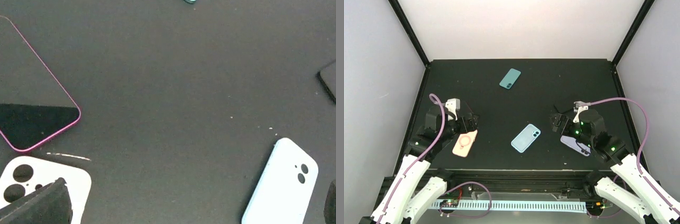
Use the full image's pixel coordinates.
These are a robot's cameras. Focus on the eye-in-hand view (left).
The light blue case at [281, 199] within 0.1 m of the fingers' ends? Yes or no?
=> no
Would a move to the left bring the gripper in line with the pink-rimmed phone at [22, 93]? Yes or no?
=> yes
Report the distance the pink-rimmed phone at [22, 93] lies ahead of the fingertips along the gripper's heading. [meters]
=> roughly 0.185 m
